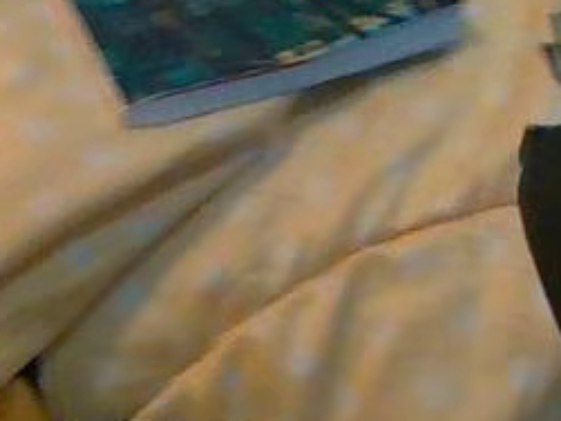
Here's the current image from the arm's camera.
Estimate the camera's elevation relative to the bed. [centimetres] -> It's 24.2 centimetres up.
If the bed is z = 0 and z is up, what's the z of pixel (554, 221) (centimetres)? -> Its height is 15.7 centimetres.
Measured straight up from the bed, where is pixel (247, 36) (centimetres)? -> It's 0.0 centimetres up.
